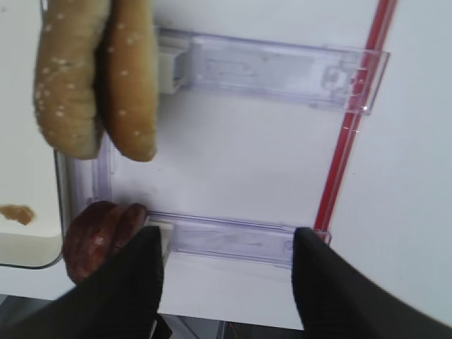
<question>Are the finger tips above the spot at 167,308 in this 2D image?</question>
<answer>yes</answer>
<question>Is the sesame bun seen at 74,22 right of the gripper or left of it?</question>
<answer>left</answer>
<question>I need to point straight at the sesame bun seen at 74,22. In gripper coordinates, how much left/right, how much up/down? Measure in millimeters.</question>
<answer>56 millimetres to the left / 74 millimetres up</answer>
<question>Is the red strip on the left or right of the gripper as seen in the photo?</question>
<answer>right</answer>
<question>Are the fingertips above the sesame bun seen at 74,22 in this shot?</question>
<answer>no</answer>
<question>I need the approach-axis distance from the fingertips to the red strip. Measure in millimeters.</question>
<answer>122 millimetres</answer>
